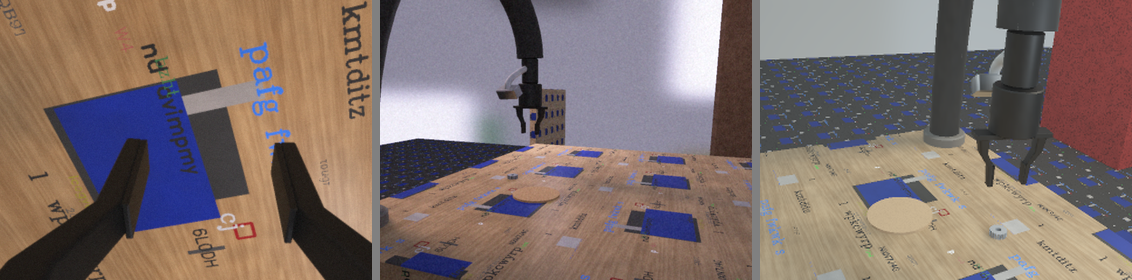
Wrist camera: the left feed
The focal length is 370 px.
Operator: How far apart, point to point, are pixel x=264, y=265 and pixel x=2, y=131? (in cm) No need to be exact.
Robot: 22 cm.
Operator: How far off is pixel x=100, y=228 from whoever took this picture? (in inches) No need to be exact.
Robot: 3 in.
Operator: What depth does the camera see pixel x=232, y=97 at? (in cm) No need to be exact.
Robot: 22 cm.
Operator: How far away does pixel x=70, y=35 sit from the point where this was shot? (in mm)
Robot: 205 mm.
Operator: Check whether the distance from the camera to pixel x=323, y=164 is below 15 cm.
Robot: No.
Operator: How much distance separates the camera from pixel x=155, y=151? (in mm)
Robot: 245 mm.
